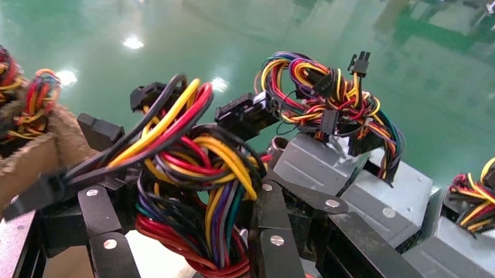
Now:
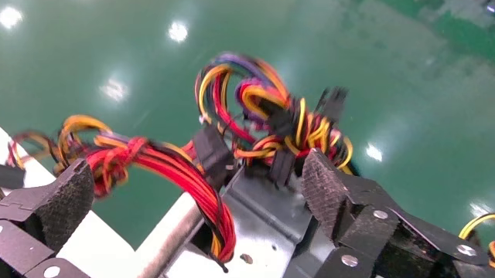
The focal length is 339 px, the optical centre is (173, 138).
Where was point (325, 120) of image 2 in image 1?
[356, 76]
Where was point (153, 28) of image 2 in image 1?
[201, 75]
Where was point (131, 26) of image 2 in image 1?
[180, 74]
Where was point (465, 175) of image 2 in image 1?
out of view
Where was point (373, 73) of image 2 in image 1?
[426, 108]
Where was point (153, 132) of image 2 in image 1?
hidden
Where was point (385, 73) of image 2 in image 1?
[439, 107]
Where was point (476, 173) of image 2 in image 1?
out of view
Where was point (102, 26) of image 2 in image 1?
[155, 75]
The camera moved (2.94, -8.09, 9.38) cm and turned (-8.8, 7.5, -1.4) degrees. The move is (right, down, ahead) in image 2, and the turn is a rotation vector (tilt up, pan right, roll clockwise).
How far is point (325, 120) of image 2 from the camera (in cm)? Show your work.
Same point in image 1: (356, 76)
Lens distortion: small
Corrected for the turn = (356, 76) rotated by (8.8, -7.5, 1.4) degrees = (310, 30)
Shift in y = 30 - 120 = -90 px
Pixels from centre = 30 - 138 = -108 px
Depth = (focal length · move down - pixels from centre · move ahead) / shift = (339 · (-8.09) - (-108) · 9.38) / (-90) = (-2742.51 - (-1013.04)) / (-90) = -1729.47 / (-90) = 19.2 cm
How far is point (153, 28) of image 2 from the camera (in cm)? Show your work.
Same point in image 1: (201, 75)
Lens distortion: small
Corrected for the turn = (201, 75) rotated by (8.8, -7.5, 1.4) degrees = (159, 19)
Shift in y = 19 - 28 = -9 px, too small to triangulate
Depth by eye ≈ 189.7 cm
